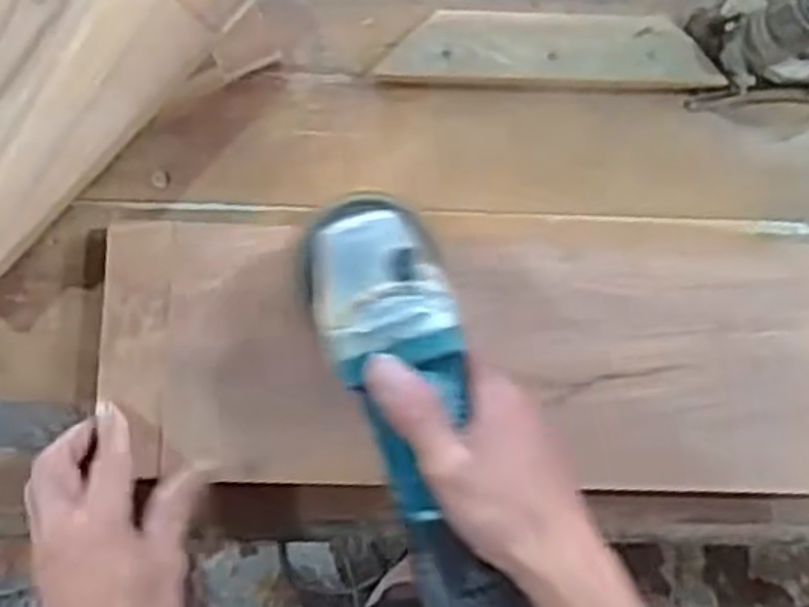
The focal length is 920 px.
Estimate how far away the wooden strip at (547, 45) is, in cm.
59.9
